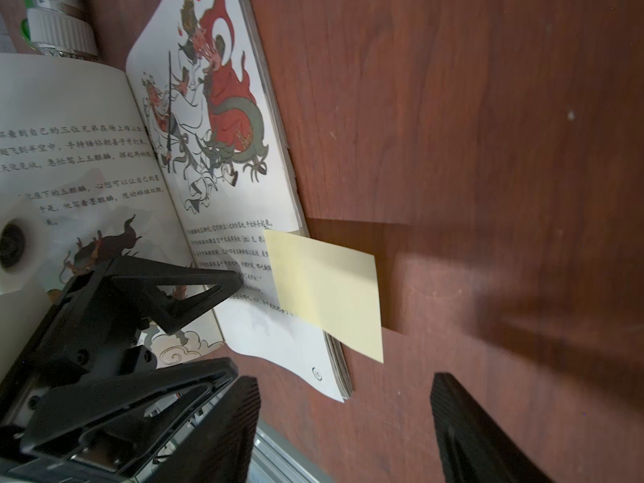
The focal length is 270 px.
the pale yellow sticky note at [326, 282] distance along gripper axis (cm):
5.8
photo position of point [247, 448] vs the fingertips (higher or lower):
lower
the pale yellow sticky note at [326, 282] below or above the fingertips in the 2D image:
above
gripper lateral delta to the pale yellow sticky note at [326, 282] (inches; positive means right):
-0.5
